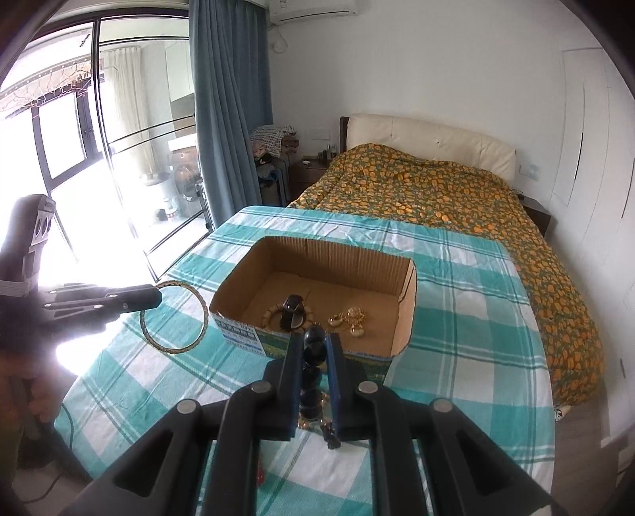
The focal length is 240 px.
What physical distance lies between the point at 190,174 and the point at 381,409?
2.598 meters

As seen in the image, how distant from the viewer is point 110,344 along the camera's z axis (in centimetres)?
37.5

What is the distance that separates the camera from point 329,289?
1.570 ft

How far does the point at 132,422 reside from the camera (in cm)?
25.8

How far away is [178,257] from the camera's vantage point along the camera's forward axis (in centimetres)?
191.8

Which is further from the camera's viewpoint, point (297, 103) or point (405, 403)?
point (297, 103)

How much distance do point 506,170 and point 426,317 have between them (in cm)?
221.2

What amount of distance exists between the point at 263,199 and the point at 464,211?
67.98 inches

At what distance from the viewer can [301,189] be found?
245.2 centimetres

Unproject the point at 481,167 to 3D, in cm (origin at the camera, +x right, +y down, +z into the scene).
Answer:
(151.7, -96.6, 165.9)

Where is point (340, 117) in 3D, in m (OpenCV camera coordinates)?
(0.275, -1.561, 2.047)

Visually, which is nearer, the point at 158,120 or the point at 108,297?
the point at 108,297

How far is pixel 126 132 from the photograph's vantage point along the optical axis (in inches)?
74.50

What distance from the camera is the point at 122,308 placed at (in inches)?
5.86

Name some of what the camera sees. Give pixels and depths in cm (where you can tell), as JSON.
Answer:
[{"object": "cream padded headboard", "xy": [429, 139], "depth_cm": 172.7}, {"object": "wall-mounted air conditioner", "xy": [313, 10]}, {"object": "blue-grey curtain", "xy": [230, 111], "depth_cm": 148.4}, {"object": "orange-and-green floral bedspread", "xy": [456, 206], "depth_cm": 141.3}]

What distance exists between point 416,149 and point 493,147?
2.514ft

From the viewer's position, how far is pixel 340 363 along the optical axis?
0.297ft

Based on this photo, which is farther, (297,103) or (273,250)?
(297,103)
